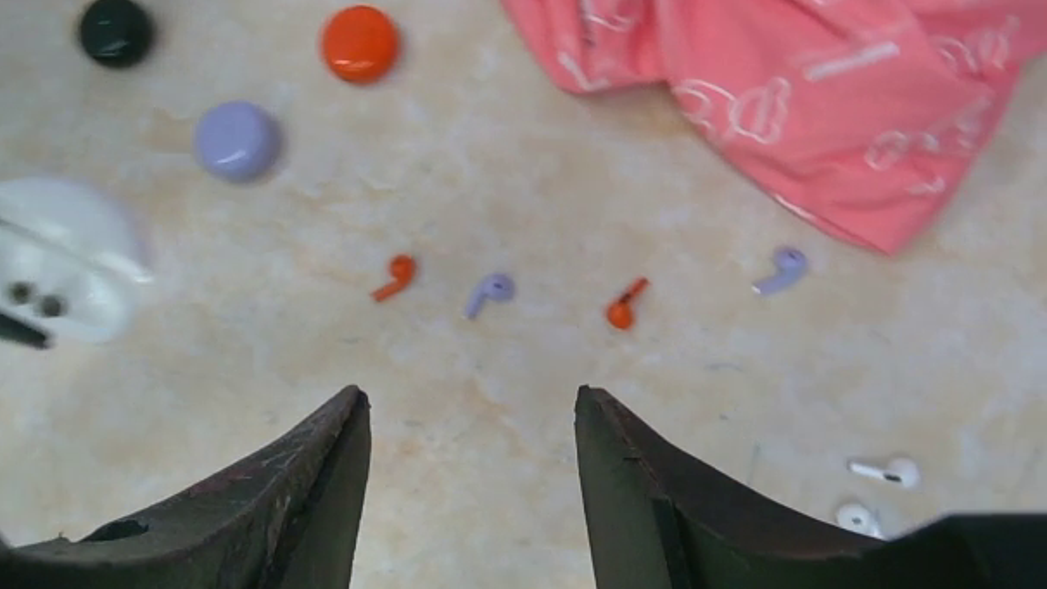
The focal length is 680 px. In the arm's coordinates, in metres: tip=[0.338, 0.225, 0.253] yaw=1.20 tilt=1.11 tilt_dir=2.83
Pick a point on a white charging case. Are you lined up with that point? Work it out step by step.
White charging case: at (63, 239)
Spot straight below the gripper: (522, 438)
Error right in the image ~ -0.116 m
Error up in the image ~ 0.044 m
Image right, in the arm's axes = (cos(yaw), sin(yaw)) = (cos(1.20), sin(1.20)) = (0.362, 0.932)
Image up, in the arm's axes = (-sin(yaw), cos(yaw)) = (-0.932, 0.362)
Move = error right * image right + error up * image up = -0.116 * (0.362, 0.932) + 0.044 * (-0.932, 0.362) = (-0.083, -0.092) m
Goal = tip + move = (0.338, 0.225) + (-0.083, -0.092) = (0.255, 0.133) m
Length of the move = sqrt((-0.083)**2 + (-0.092)**2) = 0.124 m
Lined up (within 0.02 m)? 0.124 >= 0.02, so no
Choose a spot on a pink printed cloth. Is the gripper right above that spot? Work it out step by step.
Pink printed cloth: at (842, 33)
Spot straight below the gripper: (522, 438)
Error right in the image ~ 0.154 m
Error up in the image ~ 0.183 m
Image right, in the arm's axes = (cos(yaw), sin(yaw)) = (cos(1.20), sin(1.20)) = (0.362, 0.932)
Image up, in the arm's axes = (-sin(yaw), cos(yaw)) = (-0.932, 0.362)
Move = error right * image right + error up * image up = 0.154 * (0.362, 0.932) + 0.183 * (-0.932, 0.362) = (-0.115, 0.210) m
Goal = tip + move = (0.338, 0.225) + (-0.115, 0.210) = (0.223, 0.435) m
Length of the move = sqrt((-0.115)**2 + 0.210**2) = 0.239 m
Lined up (within 0.02 m)? 0.239 >= 0.02, so no
